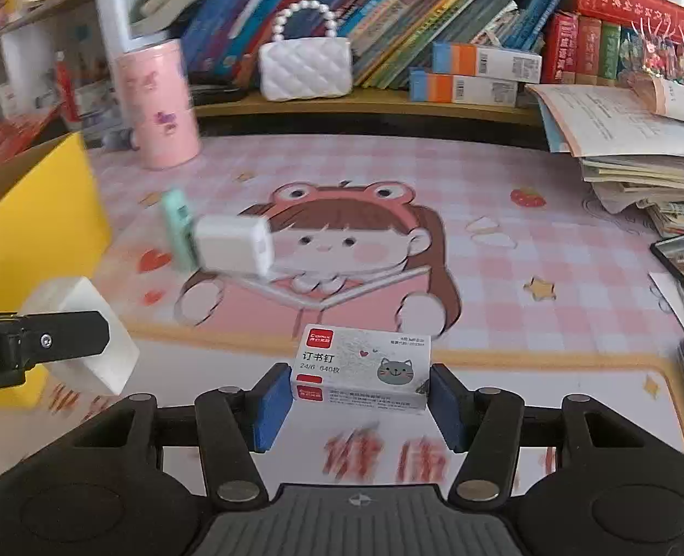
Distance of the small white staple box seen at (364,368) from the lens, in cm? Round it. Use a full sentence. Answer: Along the camera's viewing axis, the small white staple box seen at (364,368) is 13 cm out.
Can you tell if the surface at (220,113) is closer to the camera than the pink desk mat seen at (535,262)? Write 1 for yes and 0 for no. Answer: 0
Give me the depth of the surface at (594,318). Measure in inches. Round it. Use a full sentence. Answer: The surface at (594,318) has a depth from the camera of 10 in.
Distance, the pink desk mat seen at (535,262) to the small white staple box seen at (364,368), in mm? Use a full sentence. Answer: A string stretched from the pink desk mat seen at (535,262) to the small white staple box seen at (364,368) would measure 227 mm.
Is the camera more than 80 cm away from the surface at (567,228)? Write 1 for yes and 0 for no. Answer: 0
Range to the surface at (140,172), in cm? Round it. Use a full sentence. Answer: The depth of the surface at (140,172) is 48 cm.
